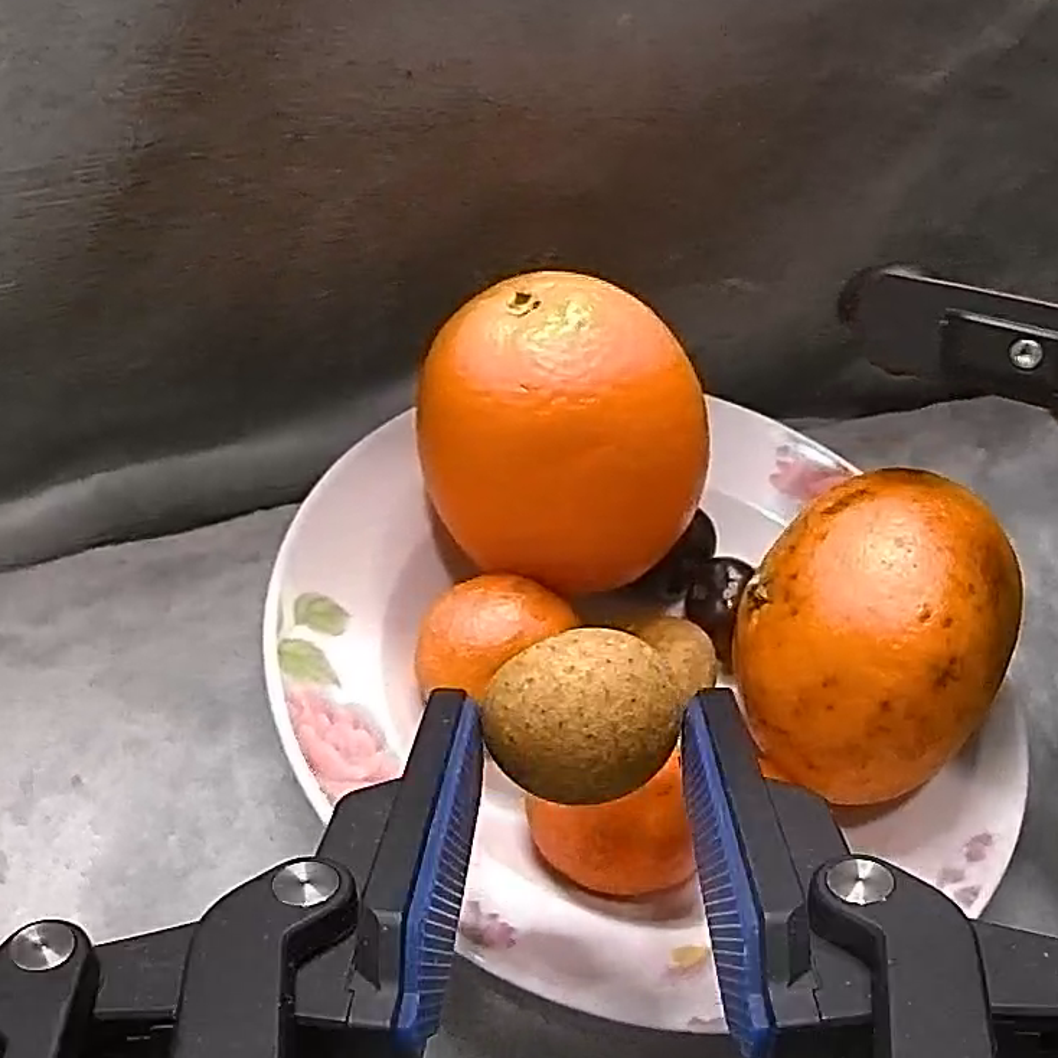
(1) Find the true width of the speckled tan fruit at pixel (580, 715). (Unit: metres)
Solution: Close to 0.027 m.
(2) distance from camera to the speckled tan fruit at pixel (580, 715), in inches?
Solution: Depth: 4.4 in.
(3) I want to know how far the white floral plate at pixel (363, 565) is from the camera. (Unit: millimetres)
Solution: The depth is 196 mm.
